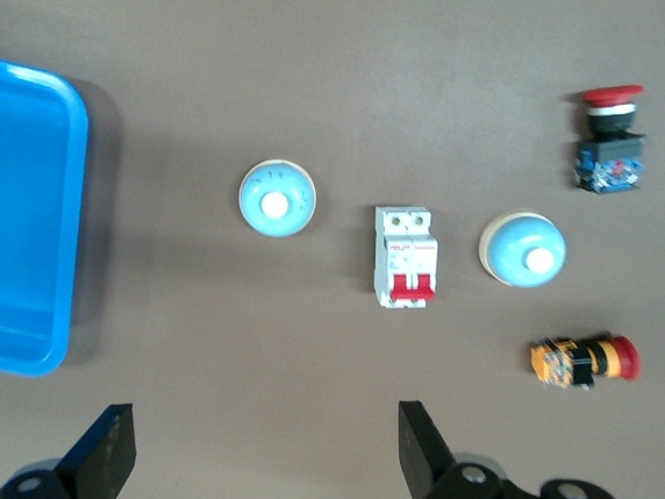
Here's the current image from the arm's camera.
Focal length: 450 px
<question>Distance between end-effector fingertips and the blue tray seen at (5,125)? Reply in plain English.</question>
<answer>About 35.1 centimeters.</answer>
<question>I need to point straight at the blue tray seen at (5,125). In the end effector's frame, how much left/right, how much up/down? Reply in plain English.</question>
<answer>The gripper should go 23.0 centimeters left and 13.6 centimeters up.</answer>
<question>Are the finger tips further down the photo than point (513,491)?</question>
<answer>No.</answer>
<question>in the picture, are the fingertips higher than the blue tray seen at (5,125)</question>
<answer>No.</answer>
